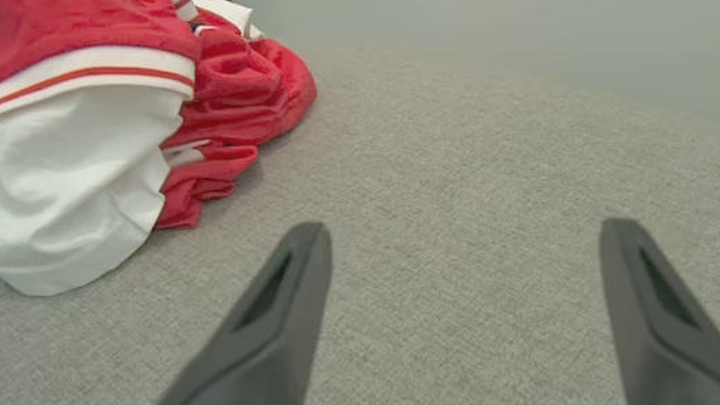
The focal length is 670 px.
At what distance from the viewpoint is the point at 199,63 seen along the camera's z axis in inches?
13.92

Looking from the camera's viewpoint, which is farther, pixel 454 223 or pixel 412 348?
pixel 454 223

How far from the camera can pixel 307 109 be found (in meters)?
0.43

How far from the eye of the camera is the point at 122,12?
0.31 metres

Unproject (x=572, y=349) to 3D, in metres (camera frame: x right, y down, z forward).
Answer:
(0.077, 0.053, 0.236)

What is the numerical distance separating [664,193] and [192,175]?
0.23 metres

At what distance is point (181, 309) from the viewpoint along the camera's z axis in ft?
0.95

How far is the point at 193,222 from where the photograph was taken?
337 millimetres

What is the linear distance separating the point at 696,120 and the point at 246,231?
0.26 meters

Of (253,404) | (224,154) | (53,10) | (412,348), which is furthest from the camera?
(224,154)

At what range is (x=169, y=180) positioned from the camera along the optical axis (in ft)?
1.09

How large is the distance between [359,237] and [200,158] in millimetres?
98

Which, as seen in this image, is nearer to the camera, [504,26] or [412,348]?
[412,348]

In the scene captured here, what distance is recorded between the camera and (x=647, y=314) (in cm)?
8.4

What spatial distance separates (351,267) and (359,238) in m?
0.02

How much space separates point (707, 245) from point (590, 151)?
9.4 cm

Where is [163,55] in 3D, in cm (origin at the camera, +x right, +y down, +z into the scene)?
(-8.6, -6.6, 30.7)

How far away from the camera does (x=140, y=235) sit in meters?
0.32

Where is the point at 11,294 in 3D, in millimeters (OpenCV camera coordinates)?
(-156, 41, 321)

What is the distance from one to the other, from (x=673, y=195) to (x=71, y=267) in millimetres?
277

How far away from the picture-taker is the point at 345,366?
25.0 centimetres

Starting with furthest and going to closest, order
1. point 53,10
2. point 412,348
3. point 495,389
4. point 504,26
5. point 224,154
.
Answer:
point 504,26 → point 224,154 → point 53,10 → point 412,348 → point 495,389
